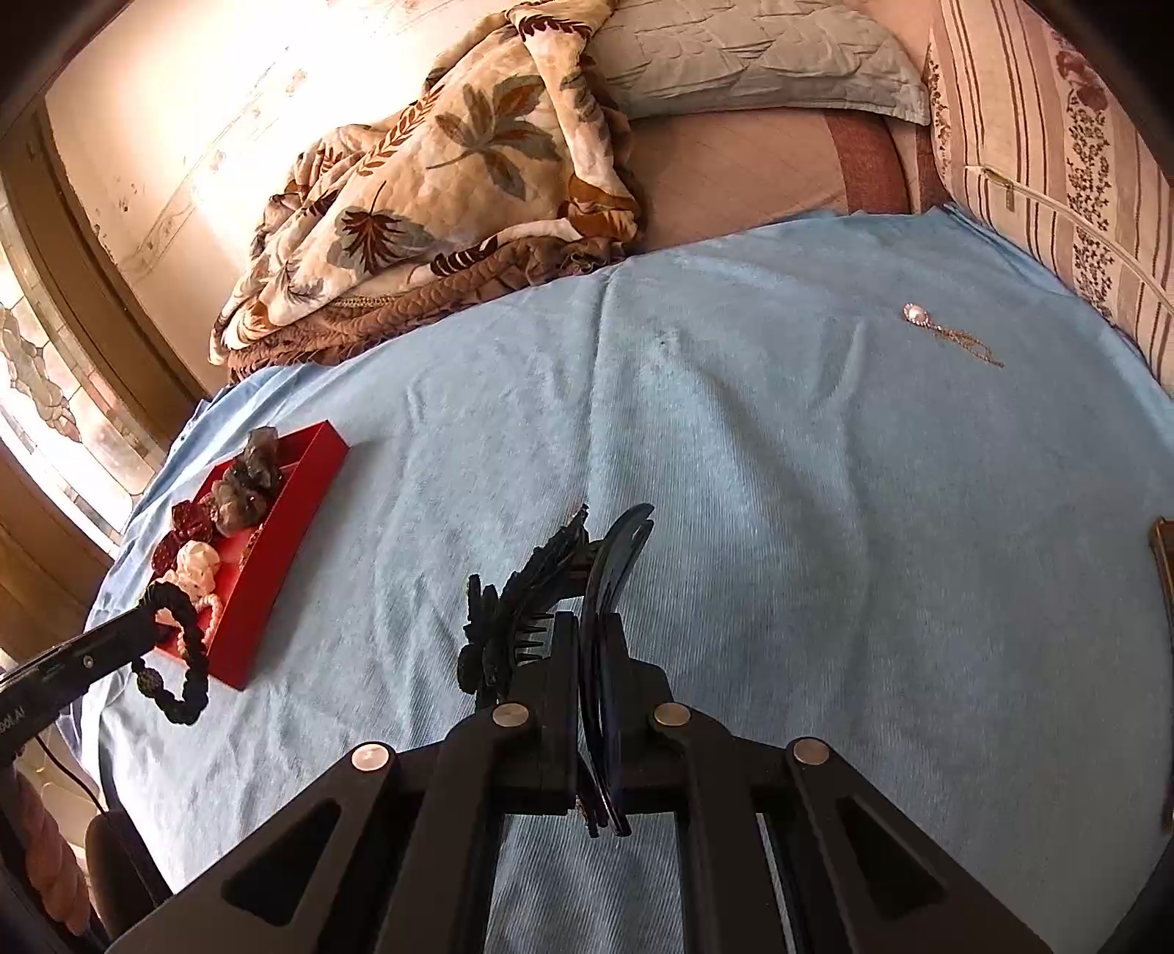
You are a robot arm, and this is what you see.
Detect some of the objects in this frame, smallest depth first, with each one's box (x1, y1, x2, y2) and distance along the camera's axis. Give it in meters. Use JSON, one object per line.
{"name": "red box", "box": [194, 421, 349, 690], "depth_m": 0.322}
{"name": "floral blanket", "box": [211, 0, 639, 377], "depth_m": 0.378}
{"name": "brown pillow", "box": [627, 108, 910, 251], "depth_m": 0.384}

